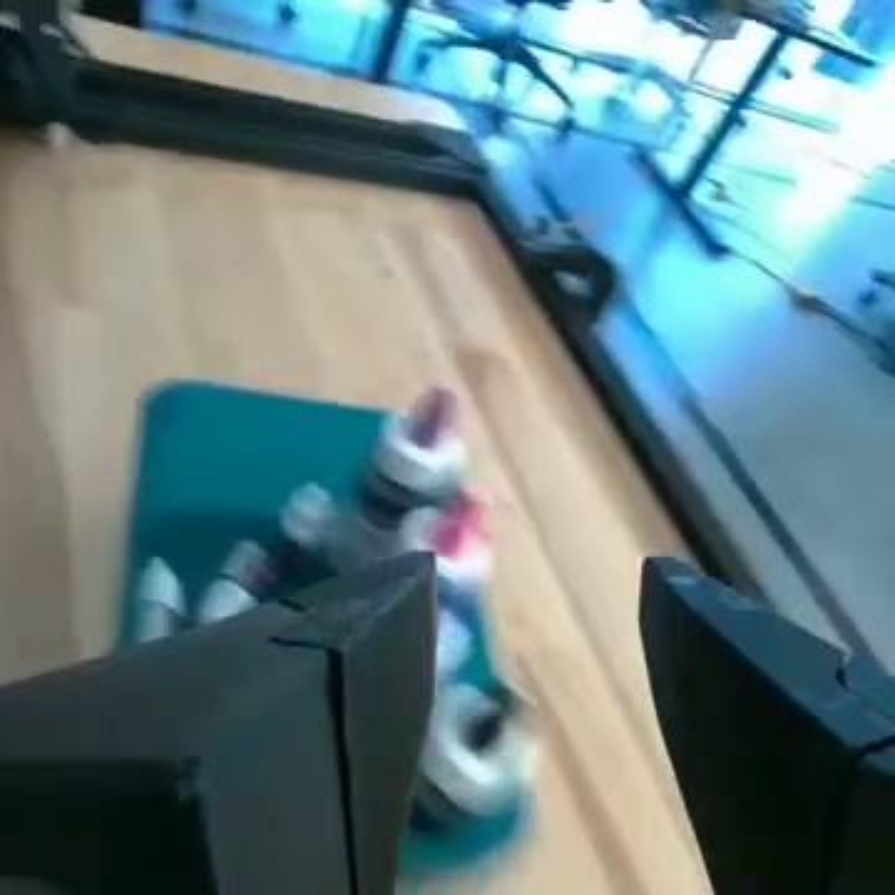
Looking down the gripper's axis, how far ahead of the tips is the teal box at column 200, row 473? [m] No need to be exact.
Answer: Approximately 0.22 meters.
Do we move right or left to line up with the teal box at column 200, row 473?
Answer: Left.
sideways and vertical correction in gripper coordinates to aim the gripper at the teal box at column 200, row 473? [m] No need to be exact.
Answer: 0.13 meters left; 0.07 meters down.
